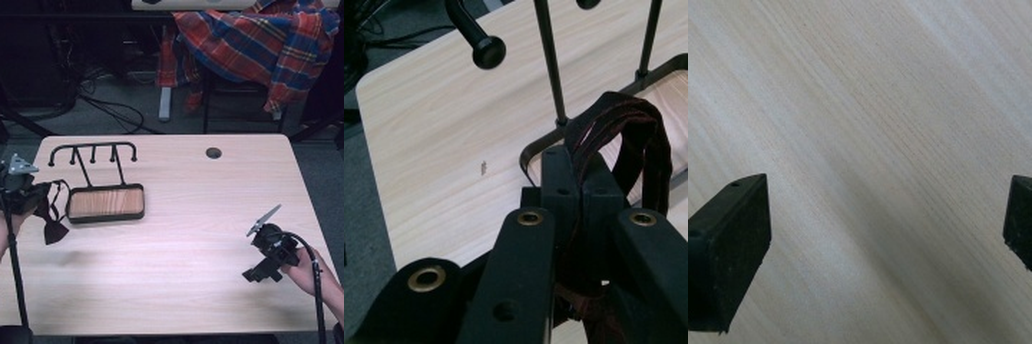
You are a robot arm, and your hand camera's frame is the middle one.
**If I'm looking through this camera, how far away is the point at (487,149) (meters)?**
About 0.328 m.

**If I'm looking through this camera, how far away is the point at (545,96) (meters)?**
About 0.339 m.

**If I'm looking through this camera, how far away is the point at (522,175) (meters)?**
About 0.305 m.

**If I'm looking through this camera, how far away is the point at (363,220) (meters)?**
About 1.089 m.

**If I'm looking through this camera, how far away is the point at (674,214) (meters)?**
About 0.249 m.

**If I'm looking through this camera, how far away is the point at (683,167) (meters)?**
About 0.255 m.

